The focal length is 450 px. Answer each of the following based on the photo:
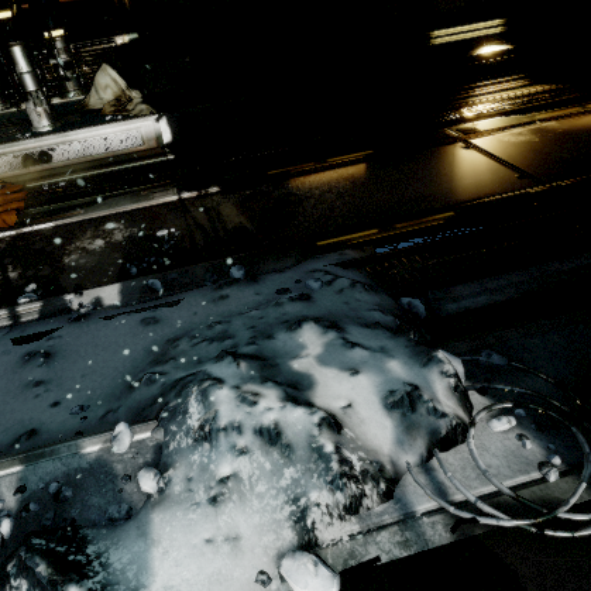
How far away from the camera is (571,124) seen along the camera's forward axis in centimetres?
606

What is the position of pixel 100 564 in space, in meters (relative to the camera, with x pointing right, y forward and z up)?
(-0.72, 1.61, -1.00)

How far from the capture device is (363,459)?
1.91 m

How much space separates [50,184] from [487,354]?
18.8 ft

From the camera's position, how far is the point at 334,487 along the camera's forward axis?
5.89 feet

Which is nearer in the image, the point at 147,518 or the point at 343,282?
the point at 147,518

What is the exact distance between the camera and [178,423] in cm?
212

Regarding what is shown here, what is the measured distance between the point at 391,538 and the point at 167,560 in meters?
0.86

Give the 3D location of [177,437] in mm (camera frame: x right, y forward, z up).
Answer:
(-564, 2081, -674)

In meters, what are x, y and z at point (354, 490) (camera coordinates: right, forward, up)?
(0.22, 1.82, -0.76)

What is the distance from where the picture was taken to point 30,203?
528cm

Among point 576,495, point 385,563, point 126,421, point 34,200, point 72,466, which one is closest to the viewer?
point 385,563

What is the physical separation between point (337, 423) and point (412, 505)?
0.42 m

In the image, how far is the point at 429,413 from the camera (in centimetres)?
208

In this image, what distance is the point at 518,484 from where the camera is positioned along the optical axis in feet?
6.47

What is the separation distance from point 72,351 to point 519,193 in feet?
14.2

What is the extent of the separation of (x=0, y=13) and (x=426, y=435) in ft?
22.4

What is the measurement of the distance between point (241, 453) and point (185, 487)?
0.93 ft

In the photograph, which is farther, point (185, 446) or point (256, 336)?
point (256, 336)

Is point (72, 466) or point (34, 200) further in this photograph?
point (34, 200)

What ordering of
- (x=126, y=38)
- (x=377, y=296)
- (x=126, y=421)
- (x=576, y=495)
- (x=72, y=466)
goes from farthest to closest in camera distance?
(x=126, y=38)
(x=377, y=296)
(x=126, y=421)
(x=72, y=466)
(x=576, y=495)

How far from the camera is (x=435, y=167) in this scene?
5.38 metres

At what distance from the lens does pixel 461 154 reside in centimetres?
560
